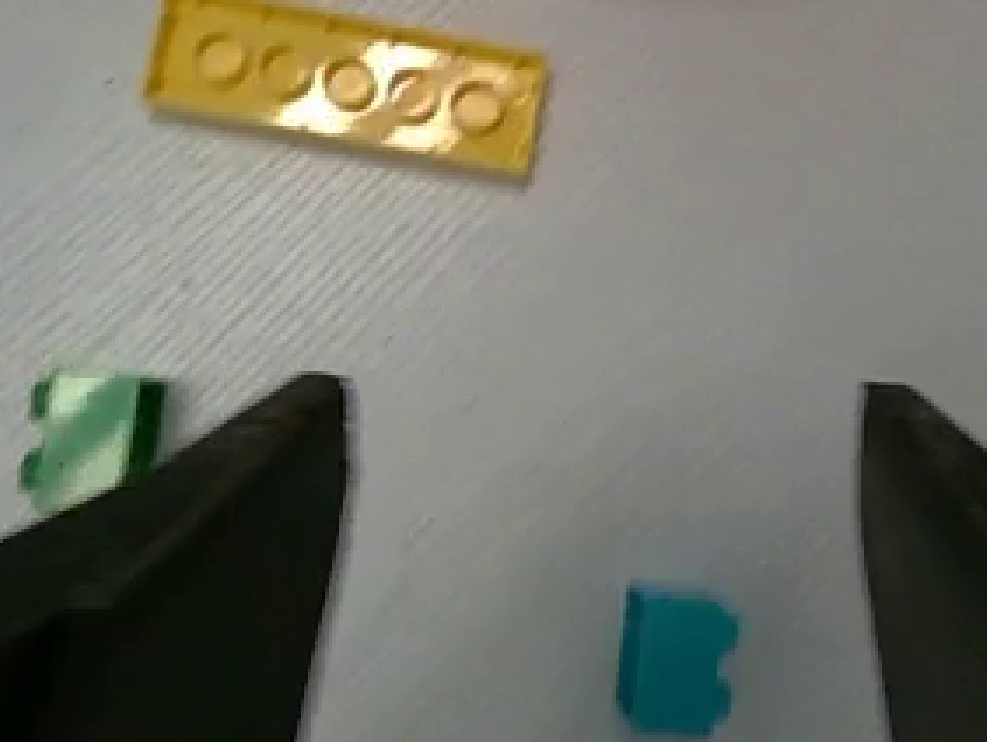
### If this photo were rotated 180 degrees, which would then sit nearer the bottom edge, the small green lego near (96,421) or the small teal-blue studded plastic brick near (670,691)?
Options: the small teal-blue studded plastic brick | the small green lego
the small green lego

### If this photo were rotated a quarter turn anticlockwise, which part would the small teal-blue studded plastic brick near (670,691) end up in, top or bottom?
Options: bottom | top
top

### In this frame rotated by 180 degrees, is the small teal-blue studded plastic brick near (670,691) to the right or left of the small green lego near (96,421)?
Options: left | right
left

